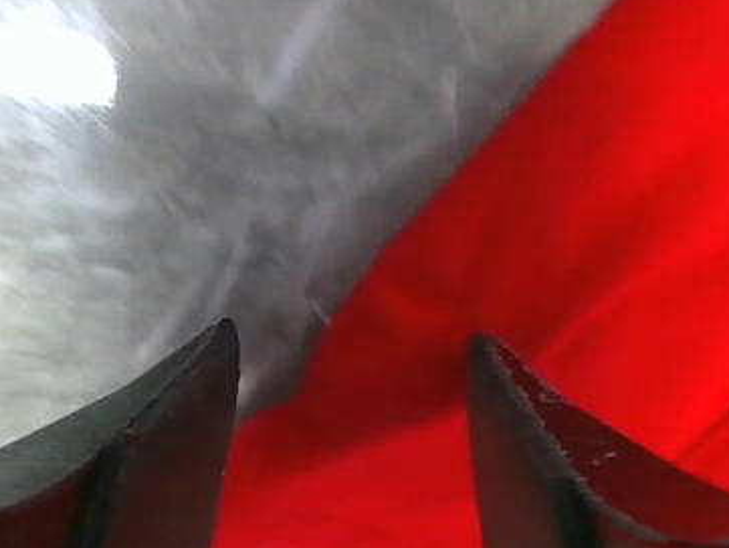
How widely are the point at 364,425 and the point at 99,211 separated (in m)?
0.066

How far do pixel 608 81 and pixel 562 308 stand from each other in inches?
1.78

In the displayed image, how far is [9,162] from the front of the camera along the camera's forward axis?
135 millimetres

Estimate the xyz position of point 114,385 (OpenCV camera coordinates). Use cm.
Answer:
(-5.1, 2.2, 16.2)

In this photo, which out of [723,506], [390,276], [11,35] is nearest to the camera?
[723,506]

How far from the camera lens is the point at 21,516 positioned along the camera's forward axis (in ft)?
0.211

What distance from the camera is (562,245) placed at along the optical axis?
0.484 ft

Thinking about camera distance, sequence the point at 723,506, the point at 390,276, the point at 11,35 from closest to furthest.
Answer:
the point at 723,506 < the point at 11,35 < the point at 390,276

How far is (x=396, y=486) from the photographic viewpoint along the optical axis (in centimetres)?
17.0

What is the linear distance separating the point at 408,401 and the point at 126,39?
0.086 meters

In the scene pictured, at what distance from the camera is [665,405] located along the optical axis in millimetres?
176

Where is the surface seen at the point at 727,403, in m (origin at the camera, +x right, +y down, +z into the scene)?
(0.084, 0.030, 0.180)

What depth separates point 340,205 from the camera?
146 mm

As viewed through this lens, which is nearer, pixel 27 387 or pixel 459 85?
pixel 459 85

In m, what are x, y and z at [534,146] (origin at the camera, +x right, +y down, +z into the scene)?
(0.030, -0.023, 0.139)

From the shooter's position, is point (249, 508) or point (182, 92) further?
point (249, 508)

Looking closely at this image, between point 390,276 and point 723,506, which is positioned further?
point 390,276

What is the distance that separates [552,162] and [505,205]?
1.1 centimetres

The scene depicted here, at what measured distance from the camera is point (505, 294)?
15.2 centimetres

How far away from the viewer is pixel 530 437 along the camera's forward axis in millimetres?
94

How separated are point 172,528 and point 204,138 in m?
0.065

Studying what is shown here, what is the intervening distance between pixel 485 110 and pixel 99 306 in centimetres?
8.1

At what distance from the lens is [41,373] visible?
0.158 meters
